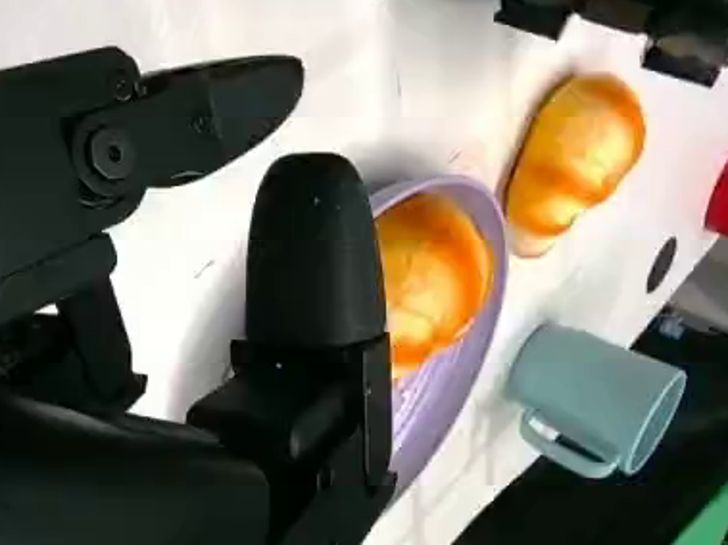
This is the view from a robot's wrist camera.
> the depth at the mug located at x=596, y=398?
506 mm
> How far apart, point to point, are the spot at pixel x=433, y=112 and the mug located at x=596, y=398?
255 mm
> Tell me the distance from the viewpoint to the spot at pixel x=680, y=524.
973 mm
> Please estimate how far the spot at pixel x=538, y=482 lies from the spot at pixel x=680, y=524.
175 mm
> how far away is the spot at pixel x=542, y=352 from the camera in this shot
532 mm
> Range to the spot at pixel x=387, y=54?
299 mm
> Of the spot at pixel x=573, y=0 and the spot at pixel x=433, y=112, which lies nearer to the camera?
The spot at pixel x=573, y=0
